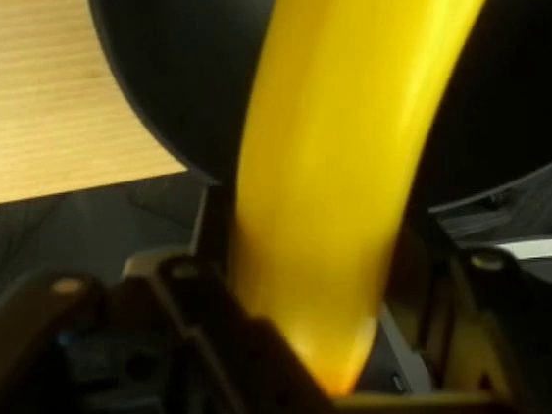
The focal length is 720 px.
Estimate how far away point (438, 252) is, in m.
0.138
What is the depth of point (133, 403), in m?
0.122
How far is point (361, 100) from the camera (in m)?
0.122
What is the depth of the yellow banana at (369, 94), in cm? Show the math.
Real size ≈ 3.3 cm
Endpoints: (262, 51), (433, 120)
Apparent size = √((433 − 262)² + (120 − 51)²) = 184 px
Distance from the camera = focal length × real size / apparent size = 720 × 3.3 / 184 = 12.9 cm
